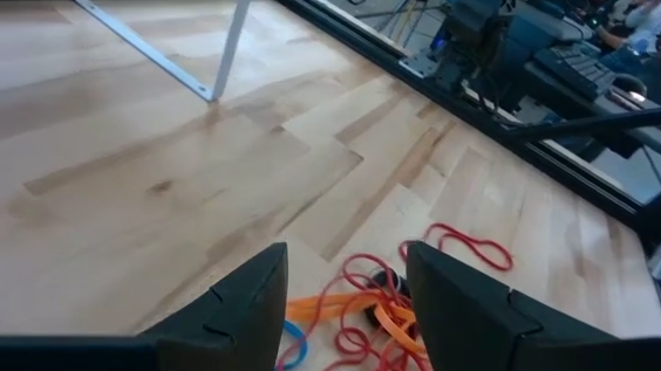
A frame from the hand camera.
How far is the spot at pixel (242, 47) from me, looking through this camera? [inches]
19.7 in

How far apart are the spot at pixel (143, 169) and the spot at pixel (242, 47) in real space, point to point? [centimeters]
28.1 cm

